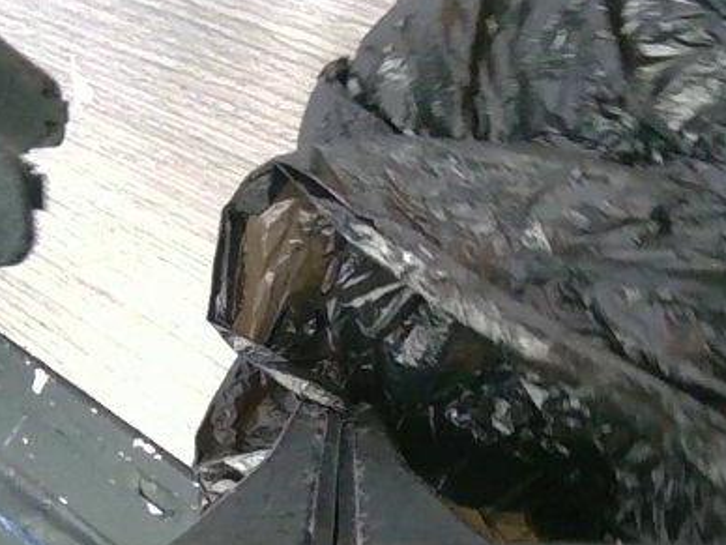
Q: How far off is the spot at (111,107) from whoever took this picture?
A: 0.301 meters
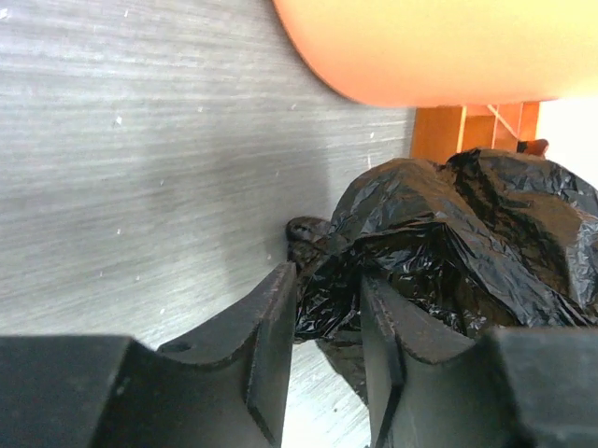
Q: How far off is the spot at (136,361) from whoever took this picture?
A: 0.039 meters
